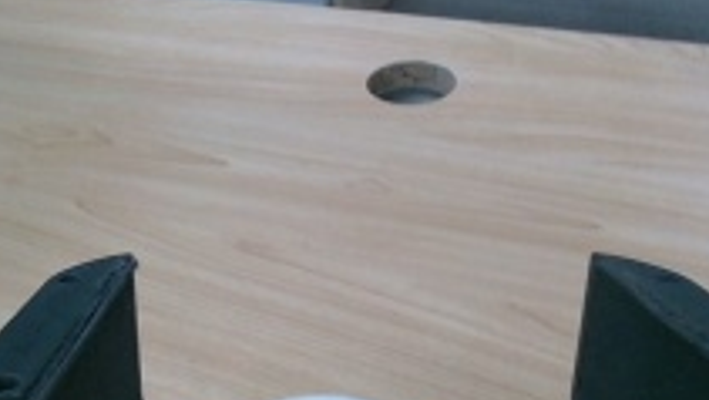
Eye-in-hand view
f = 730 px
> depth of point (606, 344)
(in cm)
9.6
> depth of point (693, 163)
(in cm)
34.7
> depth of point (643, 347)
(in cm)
8.8
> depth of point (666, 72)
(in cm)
41.1
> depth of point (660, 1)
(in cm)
181.5
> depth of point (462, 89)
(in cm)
40.9
